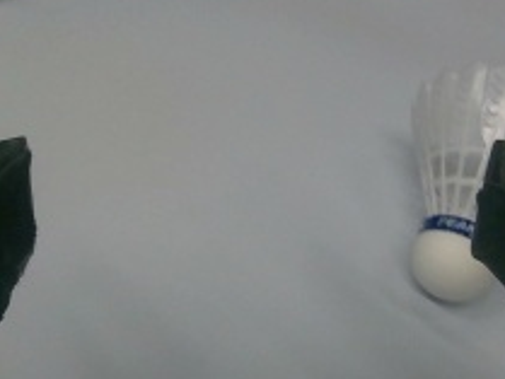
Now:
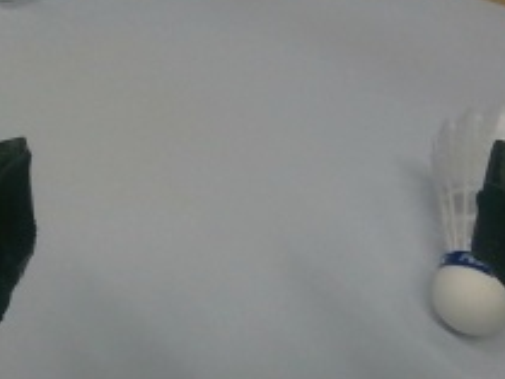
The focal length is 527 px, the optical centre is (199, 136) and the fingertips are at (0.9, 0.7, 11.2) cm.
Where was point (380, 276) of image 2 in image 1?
[360, 247]
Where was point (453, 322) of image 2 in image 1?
[434, 290]
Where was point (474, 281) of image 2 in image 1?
[453, 245]
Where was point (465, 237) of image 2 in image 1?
[444, 201]
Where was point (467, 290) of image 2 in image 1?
[446, 256]
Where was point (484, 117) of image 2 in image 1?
[460, 75]
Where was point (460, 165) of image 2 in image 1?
[437, 127]
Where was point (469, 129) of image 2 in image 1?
[445, 89]
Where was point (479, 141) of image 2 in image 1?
[455, 101]
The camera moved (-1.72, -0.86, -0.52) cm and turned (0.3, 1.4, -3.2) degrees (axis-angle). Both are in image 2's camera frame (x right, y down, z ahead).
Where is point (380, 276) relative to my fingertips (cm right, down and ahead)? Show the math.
In image 1: (360, 247)
Lens distortion: small
Corrected for the turn = (360, 247) rotated by (-0.3, -1.4, 3.2) degrees = (340, 258)
Disparity in x = 340 - 380 = -40 px
Pixels from centre = 340 - 199 = 141 px
Depth = (focal length * move right - pixels from centre * move ahead) / disparity = (527 * (-1.72) - 141 * (-0.52)) / (-40) = (-906.44 - (-73.32)) / (-40) = -833.12 / (-40) = 20.8 cm
Right of the camera = (x - centre x) * depth / focal length = (380 - 199) * 20.8 / 527 = 7.1 cm
Down from the camera = (y - centre y) * depth / focal length = (276 - 136) * 20.8 / 527 = 5.5 cm
From the fingertips = (right, down, depth) - fingertips = (7.1, 5.5, 20.8) - (0.9, 0.7, 11.2) = (6.2, 4.8, 9.6) cm
Is that point where the fingertips would close? no
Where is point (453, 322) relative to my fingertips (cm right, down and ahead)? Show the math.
In image 1: (434, 290)
Lens distortion: small
Corrected for the turn = (434, 290) rotated by (-0.3, -1.4, 3.2) degrees = (410, 304)
Disparity in x = 410 - 453 = -43 px
Pixels from centre = 410 - 199 = 211 px
Depth = (focal length * move right - pixels from centre * move ahead) / disparity = (527 * (-1.72) - 211 * (-0.52)) / (-43) = (-906.44 - (-109.72)) / (-43) = -796.72 / (-43) = 18.5 cm
Right of the camera = (x - centre x) * depth / focal length = (453 - 199) * 18.5 / 527 = 8.9 cm
Down from the camera = (y - centre y) * depth / focal length = (322 - 136) * 18.5 / 527 = 6.5 cm
From the fingertips = (right, down, depth) - fingertips = (8.9, 6.5, 18.5) - (0.9, 0.7, 11.2) = (8.0, 5.8, 7.3) cm
Is that point where the fingertips would close? no
